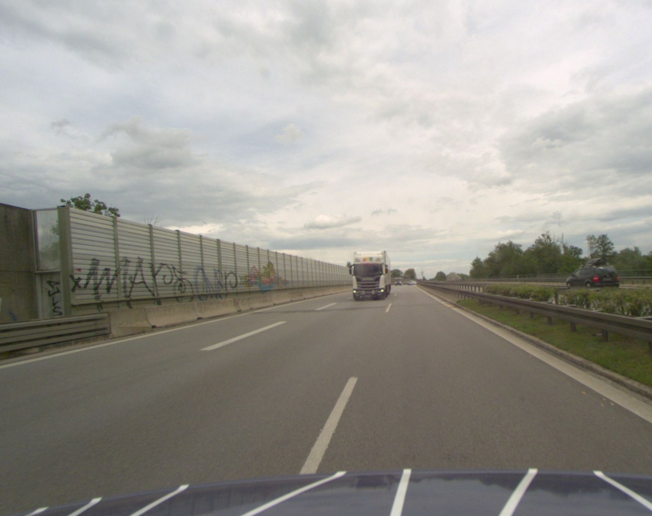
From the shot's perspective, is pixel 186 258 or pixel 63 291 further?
pixel 186 258

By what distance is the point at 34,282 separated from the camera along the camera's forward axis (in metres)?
14.1

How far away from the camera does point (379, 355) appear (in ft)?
26.3

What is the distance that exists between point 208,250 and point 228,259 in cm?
219

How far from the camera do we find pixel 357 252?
3067 cm

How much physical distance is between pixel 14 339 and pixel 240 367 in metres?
6.17

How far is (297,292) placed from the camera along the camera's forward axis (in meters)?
33.2

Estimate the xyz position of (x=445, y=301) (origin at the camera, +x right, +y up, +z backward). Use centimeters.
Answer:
(816, -289, -2388)

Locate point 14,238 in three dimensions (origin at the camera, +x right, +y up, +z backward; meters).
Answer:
(-9.10, 0.50, -13.83)

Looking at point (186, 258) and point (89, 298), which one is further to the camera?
point (186, 258)

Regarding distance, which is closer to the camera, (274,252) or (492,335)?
(492,335)

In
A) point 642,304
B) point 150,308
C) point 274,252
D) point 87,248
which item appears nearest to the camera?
point 642,304

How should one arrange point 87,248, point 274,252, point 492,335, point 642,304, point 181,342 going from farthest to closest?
point 274,252, point 87,248, point 181,342, point 492,335, point 642,304

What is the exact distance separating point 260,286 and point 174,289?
403 inches

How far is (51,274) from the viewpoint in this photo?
14.1 metres

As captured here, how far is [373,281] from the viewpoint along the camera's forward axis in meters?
28.0

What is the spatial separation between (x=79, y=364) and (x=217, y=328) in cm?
579

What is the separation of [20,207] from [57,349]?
4.49 m

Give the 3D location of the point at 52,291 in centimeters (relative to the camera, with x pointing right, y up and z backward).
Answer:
(-836, -116, -1404)

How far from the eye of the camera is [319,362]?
778 cm

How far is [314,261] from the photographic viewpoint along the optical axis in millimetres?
46152

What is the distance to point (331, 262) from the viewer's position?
56077 mm

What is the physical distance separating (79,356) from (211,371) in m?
5.00
